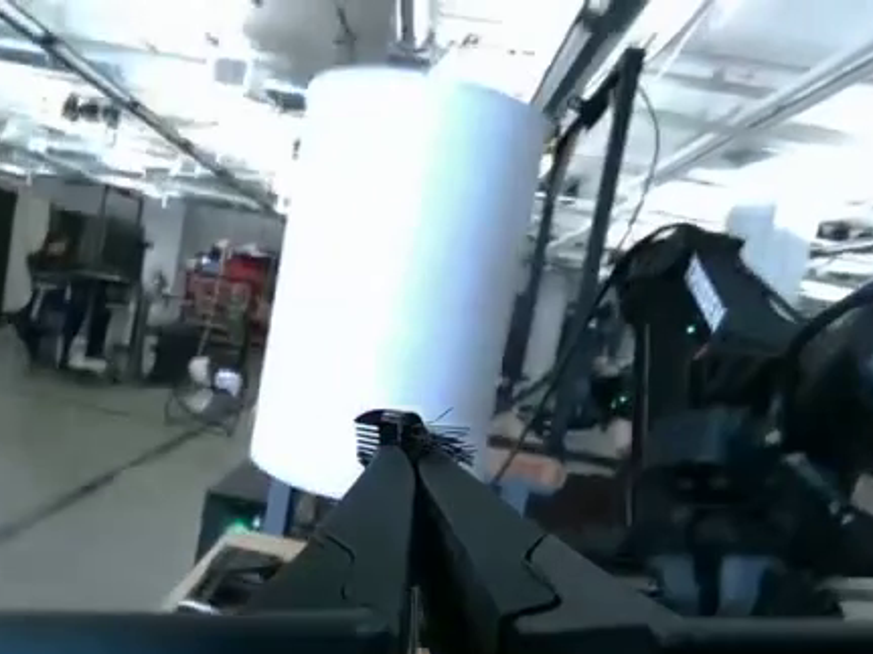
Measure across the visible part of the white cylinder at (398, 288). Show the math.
Real size ≈ 14.7 cm
Edges: (281, 269), (508, 307)
Size in the image = √((508 - 281)² + (307 - 269)²) = 230 px
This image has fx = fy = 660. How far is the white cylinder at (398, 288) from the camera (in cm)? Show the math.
Depth = focal length × real size / size in the image = 660 × 14.7 / 230 = 42.2 cm
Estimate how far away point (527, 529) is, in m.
0.076
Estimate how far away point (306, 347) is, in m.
0.405
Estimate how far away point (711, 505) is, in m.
0.339
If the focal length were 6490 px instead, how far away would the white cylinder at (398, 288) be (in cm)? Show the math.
Depth = focal length × real size / size in the image = 6490 × 14.7 / 230 = 414.8 cm
